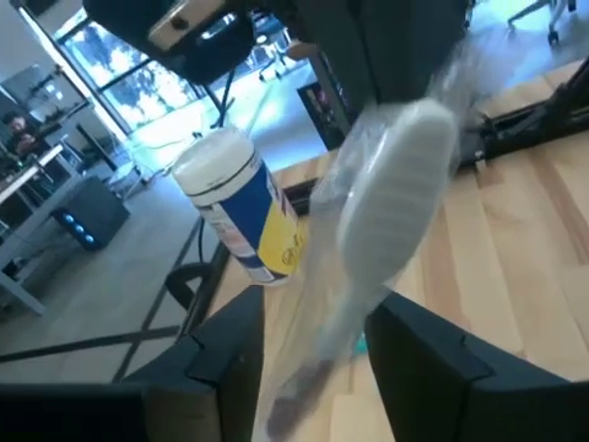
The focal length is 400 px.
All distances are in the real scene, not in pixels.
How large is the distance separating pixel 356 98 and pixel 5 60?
514.7 centimetres

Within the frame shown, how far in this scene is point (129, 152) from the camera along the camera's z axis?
482.5cm

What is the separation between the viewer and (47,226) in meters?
3.364

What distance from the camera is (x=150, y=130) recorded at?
508.9 cm

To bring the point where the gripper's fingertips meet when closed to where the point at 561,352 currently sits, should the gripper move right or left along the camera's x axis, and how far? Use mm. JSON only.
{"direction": "right", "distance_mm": 212}

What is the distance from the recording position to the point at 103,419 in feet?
0.113

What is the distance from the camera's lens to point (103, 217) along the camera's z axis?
3428 millimetres

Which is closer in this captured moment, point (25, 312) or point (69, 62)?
point (25, 312)

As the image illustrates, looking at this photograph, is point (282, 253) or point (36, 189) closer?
point (282, 253)

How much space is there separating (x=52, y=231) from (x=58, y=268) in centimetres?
40.5

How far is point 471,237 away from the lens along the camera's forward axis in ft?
1.523

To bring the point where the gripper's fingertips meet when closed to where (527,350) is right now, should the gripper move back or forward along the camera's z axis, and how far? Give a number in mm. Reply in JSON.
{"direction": "forward", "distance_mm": 232}

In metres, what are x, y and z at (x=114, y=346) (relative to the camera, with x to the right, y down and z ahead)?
(-1.012, 0.708, 2.185)

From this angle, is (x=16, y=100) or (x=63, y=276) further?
(x=16, y=100)

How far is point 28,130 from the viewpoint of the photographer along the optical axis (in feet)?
11.762

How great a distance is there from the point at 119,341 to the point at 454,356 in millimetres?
2455

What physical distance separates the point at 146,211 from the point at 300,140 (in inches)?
64.15

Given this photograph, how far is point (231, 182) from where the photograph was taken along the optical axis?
46.6cm

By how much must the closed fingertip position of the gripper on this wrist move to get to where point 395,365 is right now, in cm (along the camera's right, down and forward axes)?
(1.5, 1.1, -2.5)

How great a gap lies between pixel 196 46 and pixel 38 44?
5372 millimetres

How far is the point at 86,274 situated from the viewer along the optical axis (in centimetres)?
315.9

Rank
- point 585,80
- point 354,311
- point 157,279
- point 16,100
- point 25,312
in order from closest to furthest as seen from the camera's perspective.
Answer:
1. point 354,311
2. point 585,80
3. point 157,279
4. point 25,312
5. point 16,100

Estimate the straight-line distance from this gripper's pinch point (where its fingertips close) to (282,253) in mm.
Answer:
425

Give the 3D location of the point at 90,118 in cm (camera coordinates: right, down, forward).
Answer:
(-224.4, -112.5, 427.4)

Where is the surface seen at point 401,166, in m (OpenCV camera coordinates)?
(0.018, -0.009, 0.067)

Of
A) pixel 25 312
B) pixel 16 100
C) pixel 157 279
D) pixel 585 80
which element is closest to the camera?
pixel 585 80

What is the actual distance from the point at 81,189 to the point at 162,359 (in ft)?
12.206
